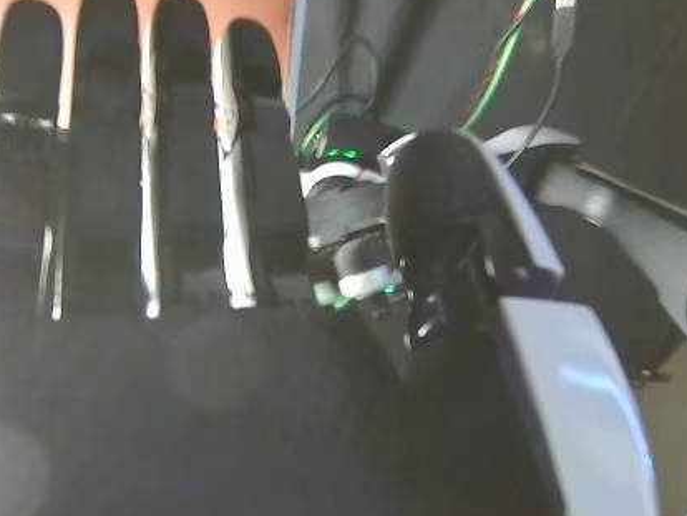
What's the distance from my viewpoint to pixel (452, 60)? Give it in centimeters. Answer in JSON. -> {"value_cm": 79.8}
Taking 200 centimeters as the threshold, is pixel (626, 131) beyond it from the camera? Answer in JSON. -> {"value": false}
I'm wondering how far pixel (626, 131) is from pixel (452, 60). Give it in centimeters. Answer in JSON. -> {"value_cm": 36.9}
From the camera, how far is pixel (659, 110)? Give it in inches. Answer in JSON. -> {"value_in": 36.6}
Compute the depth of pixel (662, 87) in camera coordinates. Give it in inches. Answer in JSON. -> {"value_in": 35.5}
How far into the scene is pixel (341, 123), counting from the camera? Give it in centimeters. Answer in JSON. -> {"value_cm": 42.2}
